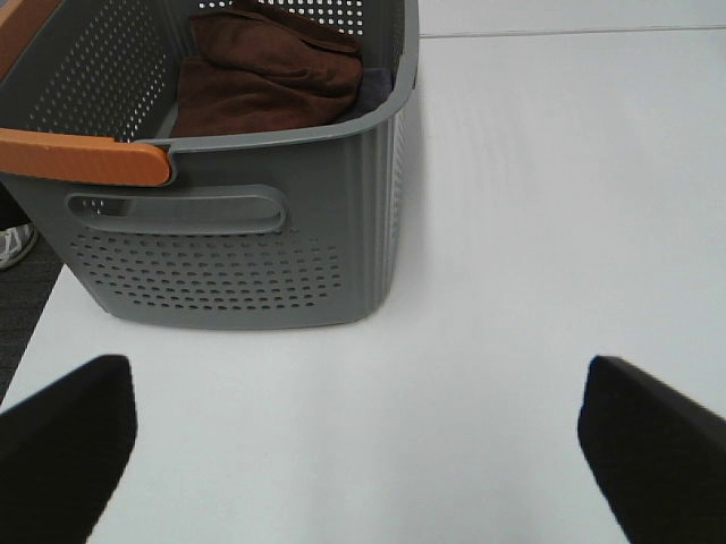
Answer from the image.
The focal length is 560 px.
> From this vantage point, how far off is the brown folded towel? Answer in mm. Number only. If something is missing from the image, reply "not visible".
569
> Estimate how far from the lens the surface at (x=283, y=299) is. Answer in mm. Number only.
384
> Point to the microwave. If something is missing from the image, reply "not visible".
not visible
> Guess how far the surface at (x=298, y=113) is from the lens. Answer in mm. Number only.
565
